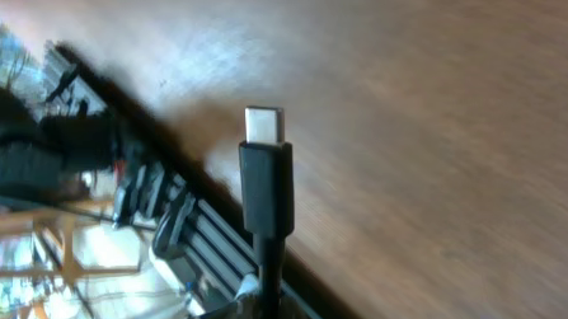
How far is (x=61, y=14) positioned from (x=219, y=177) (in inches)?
14.06

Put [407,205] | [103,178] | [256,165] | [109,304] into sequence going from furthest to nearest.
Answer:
[109,304]
[103,178]
[407,205]
[256,165]

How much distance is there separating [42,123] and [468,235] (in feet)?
1.19

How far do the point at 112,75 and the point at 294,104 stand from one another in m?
0.27

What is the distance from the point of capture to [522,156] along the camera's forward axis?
0.724 feet

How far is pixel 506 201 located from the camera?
0.23 metres

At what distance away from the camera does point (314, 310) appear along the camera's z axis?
0.30m

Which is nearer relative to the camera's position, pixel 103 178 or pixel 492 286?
pixel 492 286

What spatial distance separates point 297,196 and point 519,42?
0.18 meters

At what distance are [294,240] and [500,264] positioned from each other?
14.7 centimetres

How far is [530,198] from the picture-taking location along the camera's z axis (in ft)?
0.72

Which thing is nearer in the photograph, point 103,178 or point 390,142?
point 390,142

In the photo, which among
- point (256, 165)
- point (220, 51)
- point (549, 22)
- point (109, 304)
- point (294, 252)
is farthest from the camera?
point (109, 304)

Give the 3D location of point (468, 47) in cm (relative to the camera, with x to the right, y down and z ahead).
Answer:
(10.2, -6.2, 23.2)

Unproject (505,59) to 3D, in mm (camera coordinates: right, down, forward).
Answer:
(117, -53, 221)

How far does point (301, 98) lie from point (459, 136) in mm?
115

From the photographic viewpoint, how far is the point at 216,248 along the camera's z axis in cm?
35.8

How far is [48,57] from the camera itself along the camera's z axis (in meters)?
0.53

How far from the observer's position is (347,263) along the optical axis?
297 mm

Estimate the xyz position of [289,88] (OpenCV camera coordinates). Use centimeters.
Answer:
(0.4, -5.4, 31.4)

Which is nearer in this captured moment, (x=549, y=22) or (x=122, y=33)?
(x=549, y=22)

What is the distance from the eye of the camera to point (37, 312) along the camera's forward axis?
2.04m

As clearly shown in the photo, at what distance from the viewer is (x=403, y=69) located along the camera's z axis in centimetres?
25.6
